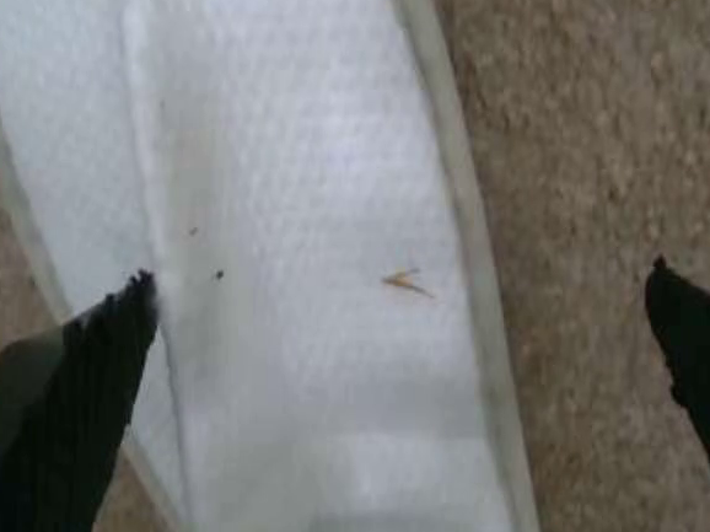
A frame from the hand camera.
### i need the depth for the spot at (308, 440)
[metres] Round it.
0.15

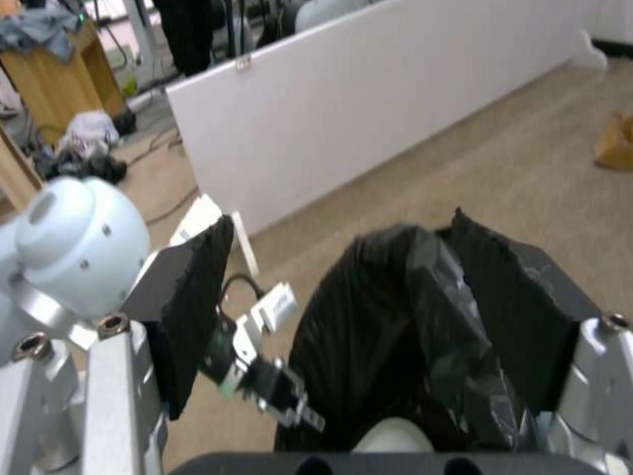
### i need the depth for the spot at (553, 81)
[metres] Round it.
1.41

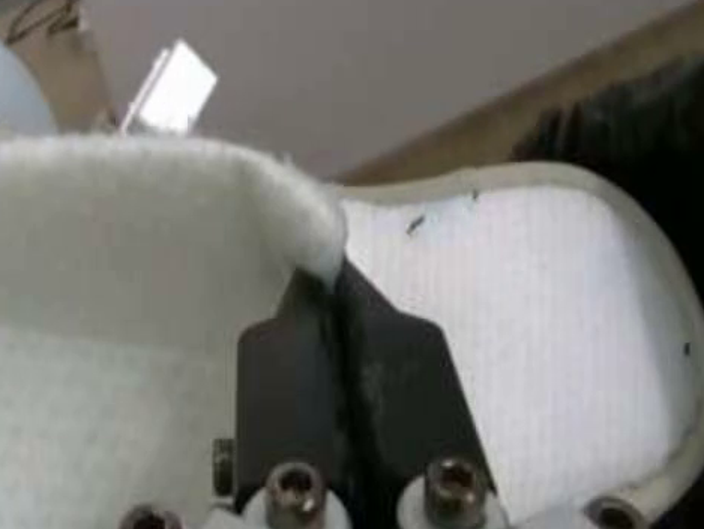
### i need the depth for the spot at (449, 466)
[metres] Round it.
0.09

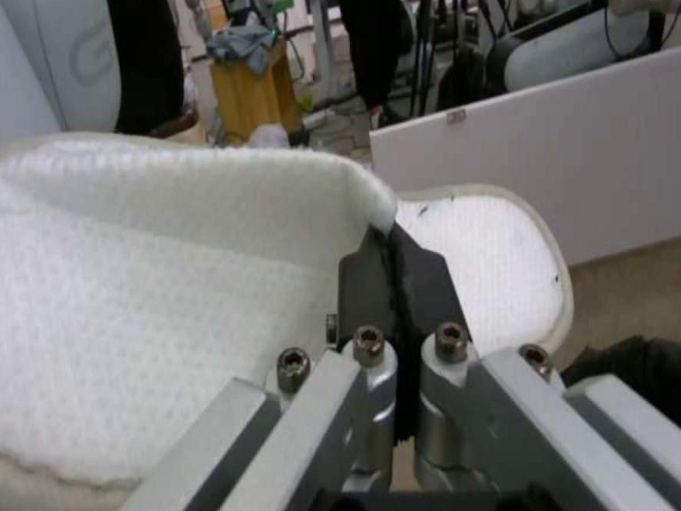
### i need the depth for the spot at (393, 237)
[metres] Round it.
0.13

